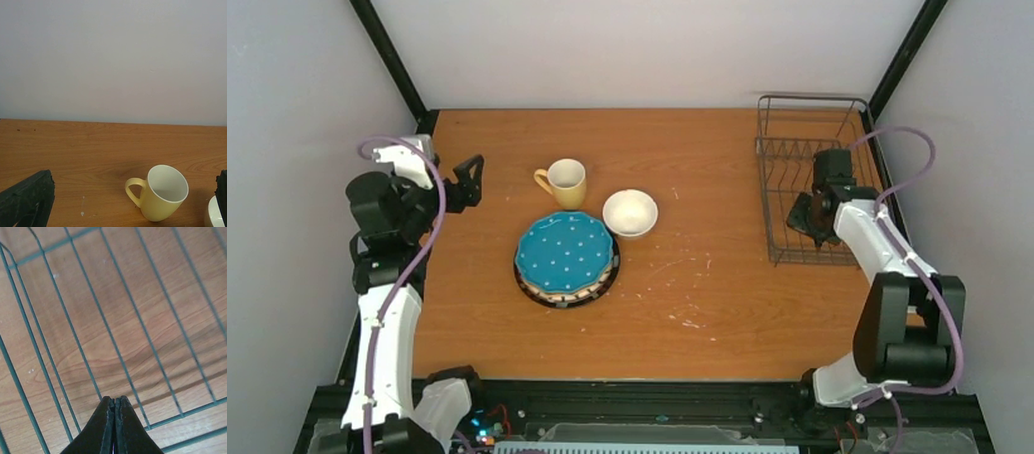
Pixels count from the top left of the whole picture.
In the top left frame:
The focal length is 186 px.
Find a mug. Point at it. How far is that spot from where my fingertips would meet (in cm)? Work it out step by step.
Where the fingertips would meet: pixel (134, 181), depth ≈ 9.5 cm
Mug: pixel (164, 193), depth ≈ 39.0 cm
Forward = object depth − fingertip depth = 39.0 − 9.5 = 29.5 cm
Right of the fingertips ≈ 6.7 cm
Down from the fingertips ≈ 13.2 cm
Distance = √(forward² + right² + down²) = √(29.5² + 6.7² + 13.2²) = 33.0 cm
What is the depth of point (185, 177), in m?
0.50
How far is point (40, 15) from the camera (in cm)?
40.2
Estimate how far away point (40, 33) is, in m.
0.42
